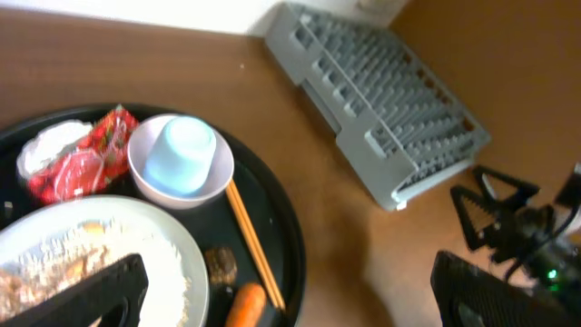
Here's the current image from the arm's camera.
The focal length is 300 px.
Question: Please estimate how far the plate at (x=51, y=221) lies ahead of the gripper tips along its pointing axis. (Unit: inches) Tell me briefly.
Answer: 5.8 inches ahead.

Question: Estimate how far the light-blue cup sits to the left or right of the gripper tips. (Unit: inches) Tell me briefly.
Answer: That's 4.6 inches left.

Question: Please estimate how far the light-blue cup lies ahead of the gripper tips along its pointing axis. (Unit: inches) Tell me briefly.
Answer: The light-blue cup: 8.0 inches.

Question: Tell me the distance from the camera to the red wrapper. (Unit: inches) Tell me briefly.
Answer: 12.1 inches, roughly.

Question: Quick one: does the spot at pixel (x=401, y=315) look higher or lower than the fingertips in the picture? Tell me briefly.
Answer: The spot at pixel (x=401, y=315) is lower in the picture.

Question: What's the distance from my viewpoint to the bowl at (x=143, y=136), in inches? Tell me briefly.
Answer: About 13.4 inches.

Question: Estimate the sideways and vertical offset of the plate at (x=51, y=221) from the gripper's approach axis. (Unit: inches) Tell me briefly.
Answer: You'd move 8.7 inches left and 3.7 inches down.

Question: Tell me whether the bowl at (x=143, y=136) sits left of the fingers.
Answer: Yes.

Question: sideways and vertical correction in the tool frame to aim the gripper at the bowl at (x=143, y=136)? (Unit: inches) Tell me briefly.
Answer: Shift 6.7 inches left and 1.9 inches down.

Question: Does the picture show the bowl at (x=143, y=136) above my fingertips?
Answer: Yes.

